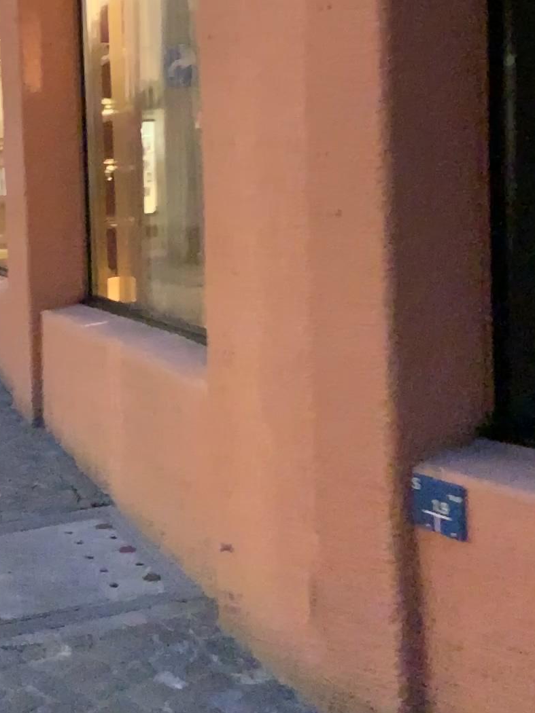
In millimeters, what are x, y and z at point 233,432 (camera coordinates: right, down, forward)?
(-92, 203, 2972)

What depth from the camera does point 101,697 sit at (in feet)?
9.11

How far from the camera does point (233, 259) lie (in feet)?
9.34

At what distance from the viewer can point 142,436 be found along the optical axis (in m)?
3.87

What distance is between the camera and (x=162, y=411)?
3.63 meters

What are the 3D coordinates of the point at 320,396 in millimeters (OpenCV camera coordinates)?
(119, 88, 2479)

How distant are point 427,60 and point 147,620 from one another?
5.90 ft

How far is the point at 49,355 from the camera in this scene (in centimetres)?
498

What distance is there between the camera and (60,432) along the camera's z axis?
194 inches

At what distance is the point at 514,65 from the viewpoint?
7.75ft

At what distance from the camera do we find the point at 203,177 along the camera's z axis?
2.95 m

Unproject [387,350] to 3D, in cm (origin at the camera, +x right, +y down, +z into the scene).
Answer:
(25, -1, 234)

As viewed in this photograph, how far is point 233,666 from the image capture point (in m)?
2.92

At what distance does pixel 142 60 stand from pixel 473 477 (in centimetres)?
305

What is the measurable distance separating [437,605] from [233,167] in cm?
119
